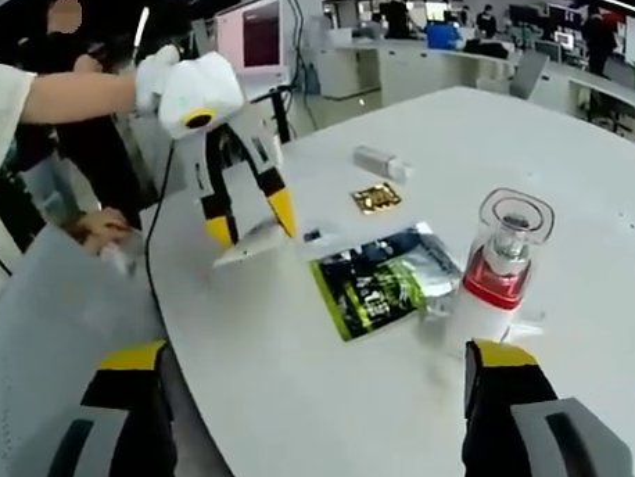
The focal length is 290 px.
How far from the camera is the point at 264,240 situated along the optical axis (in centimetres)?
27.2

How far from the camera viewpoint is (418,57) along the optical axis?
2169mm

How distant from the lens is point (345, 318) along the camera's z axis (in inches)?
11.21

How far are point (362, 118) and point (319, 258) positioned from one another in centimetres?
52.4

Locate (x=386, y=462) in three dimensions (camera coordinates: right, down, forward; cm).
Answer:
(5.2, 17.2, 17.2)

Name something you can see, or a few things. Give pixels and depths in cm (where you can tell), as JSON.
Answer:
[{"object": "monitor", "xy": [254, 35], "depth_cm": 62.5}, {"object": "green-black sachet", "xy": [386, 284], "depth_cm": 30.6}, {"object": "small white tube", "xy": [381, 162], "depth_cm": 47.7}, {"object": "white mesh chair", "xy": [32, 340]}, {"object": "gold sachet", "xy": [375, 197], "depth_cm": 44.0}]

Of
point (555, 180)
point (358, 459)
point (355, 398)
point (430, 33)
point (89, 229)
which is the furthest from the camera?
point (430, 33)

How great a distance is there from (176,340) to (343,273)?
0.204 meters

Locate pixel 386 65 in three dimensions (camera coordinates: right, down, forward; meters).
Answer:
(0.693, -1.712, 2.518)

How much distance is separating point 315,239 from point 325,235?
0.58 inches

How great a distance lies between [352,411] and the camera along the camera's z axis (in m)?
0.212

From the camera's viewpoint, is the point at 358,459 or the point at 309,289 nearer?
the point at 358,459

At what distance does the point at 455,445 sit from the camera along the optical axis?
0.168 meters

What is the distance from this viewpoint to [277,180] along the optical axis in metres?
0.267

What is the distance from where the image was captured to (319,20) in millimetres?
3020

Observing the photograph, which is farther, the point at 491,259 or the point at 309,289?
the point at 309,289

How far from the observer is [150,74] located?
7.13 inches

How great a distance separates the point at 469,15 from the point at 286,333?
5.699 metres
